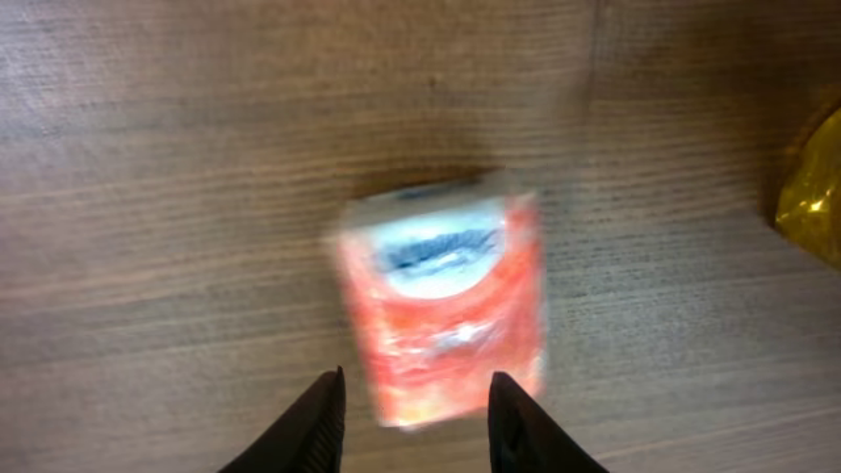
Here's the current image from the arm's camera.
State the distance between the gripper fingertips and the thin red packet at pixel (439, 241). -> 41mm.
